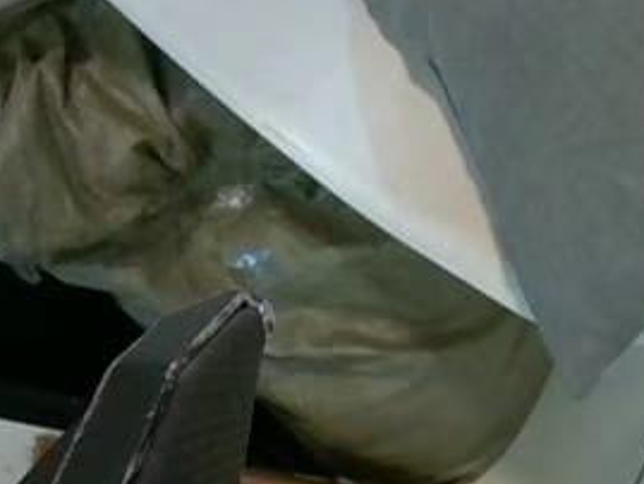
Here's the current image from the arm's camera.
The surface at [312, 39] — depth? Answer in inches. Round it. Maybe 28 inches.
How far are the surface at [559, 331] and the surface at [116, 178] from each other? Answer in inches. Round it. Around 16 inches.
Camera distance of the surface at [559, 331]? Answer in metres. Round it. About 0.50 metres from the camera.
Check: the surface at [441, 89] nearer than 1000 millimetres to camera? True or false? True
